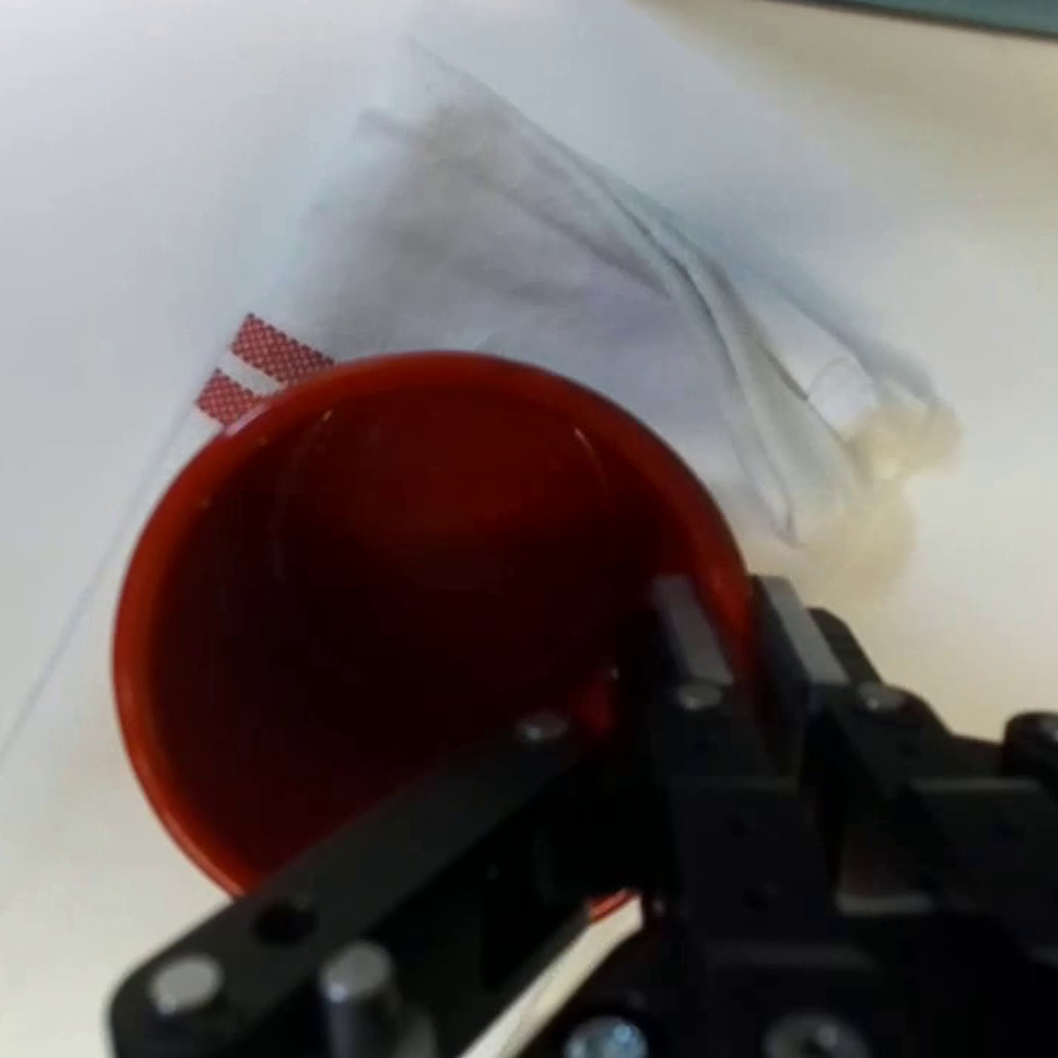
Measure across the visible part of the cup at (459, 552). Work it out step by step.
Physical size ≈ 9.1 cm
Endpoints: (116, 706), (675, 457)
Size in pixels = √((675 - 116)² + (706 - 457)²) = 612 px
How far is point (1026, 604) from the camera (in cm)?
25.9
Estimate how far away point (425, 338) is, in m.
0.243
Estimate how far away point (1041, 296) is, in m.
0.247
